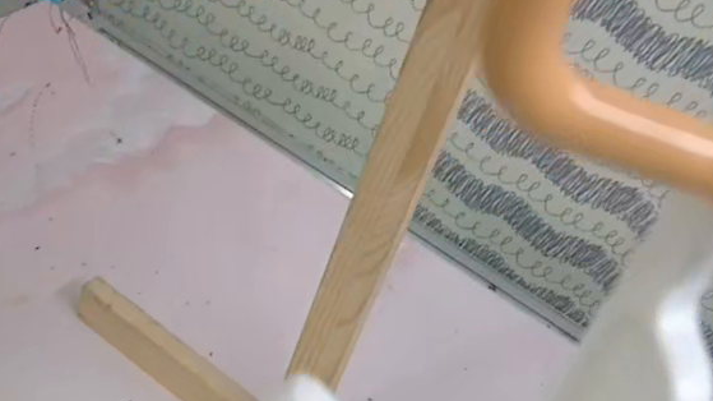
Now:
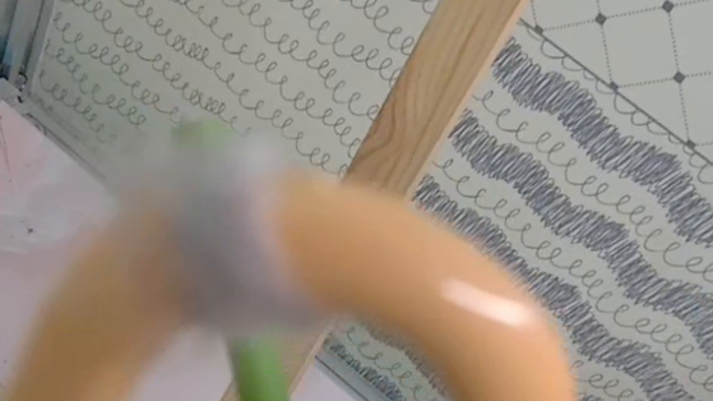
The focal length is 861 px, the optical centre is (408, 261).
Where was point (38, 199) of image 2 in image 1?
[122, 110]
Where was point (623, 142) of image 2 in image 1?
out of view
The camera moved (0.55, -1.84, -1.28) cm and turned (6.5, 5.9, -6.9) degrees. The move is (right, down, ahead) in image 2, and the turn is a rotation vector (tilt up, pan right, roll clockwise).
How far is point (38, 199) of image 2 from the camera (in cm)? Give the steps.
In image 1: (122, 110)
Lens distortion: small, but non-square pixels can throw off triangulation
Estimated depth ≈ 60.5 cm
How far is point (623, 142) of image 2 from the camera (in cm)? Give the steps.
In image 1: out of view, so can't triangulate
Estimated depth ≈ 55.7 cm
